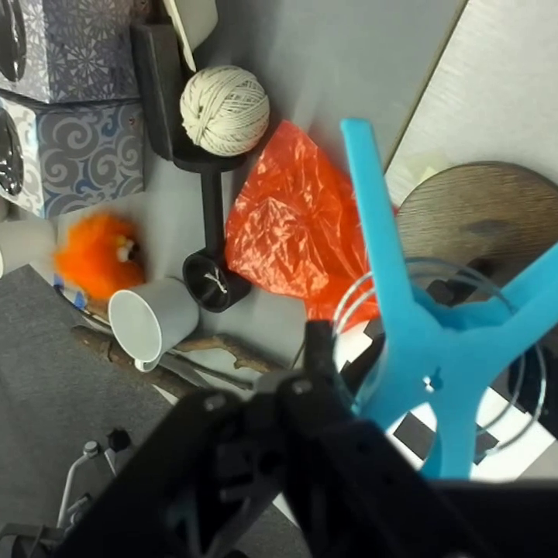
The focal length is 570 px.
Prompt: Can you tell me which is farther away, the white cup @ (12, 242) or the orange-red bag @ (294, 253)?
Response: Probably the white cup.

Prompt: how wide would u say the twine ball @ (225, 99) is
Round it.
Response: roughly 3 in

